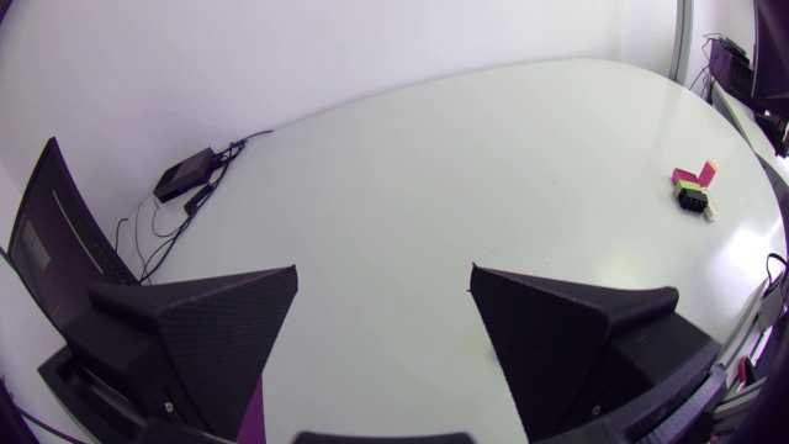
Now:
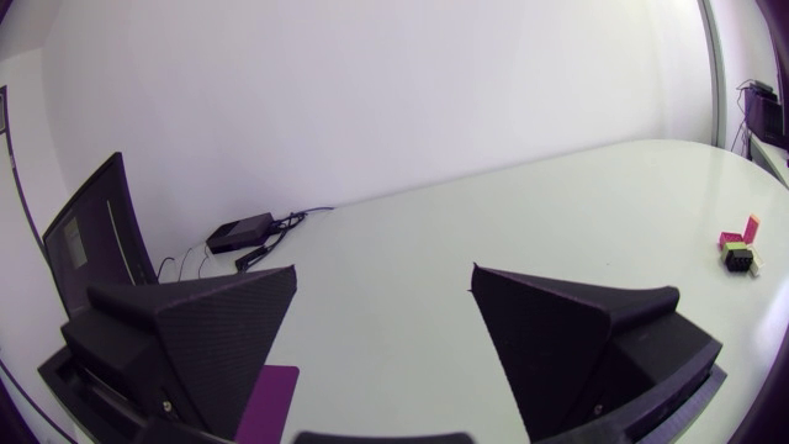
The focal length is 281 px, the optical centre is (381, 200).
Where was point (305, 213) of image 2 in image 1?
[245, 141]
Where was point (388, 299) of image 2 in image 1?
[336, 221]
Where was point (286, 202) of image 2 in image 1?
[223, 134]
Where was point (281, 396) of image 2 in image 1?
hidden
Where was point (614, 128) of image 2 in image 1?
[563, 43]
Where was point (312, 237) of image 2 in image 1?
[254, 165]
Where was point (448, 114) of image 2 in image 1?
[383, 24]
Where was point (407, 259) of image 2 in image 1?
[350, 177]
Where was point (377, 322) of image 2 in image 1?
[328, 247]
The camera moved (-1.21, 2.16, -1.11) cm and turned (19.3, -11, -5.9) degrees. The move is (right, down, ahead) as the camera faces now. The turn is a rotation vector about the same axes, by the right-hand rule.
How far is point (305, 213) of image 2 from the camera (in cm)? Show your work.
Same point in image 1: (245, 141)
Lens distortion: too large to triangulate
Depth ≈ 88.8 cm
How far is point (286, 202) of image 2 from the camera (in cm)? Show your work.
Same point in image 1: (223, 134)
Lens distortion: too large to triangulate
Depth ≈ 89.0 cm
